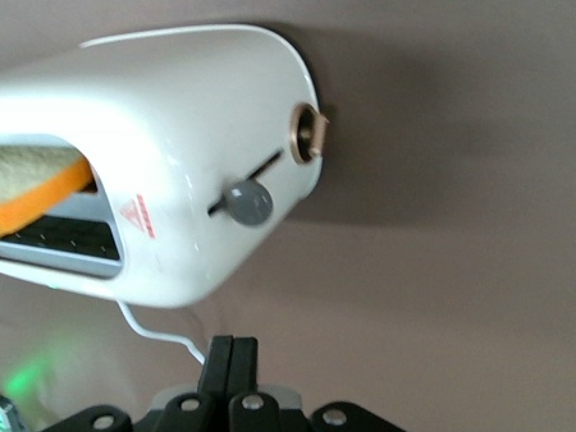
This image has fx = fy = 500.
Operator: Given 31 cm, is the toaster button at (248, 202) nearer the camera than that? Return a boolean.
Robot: True
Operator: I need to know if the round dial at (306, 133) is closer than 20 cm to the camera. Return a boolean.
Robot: False
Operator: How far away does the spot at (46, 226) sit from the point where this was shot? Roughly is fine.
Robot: 31 cm.
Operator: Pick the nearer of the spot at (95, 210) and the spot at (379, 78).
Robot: The spot at (95, 210).
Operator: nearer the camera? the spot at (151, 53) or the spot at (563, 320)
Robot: The spot at (151, 53).
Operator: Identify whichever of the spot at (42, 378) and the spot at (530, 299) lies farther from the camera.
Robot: The spot at (42, 378).
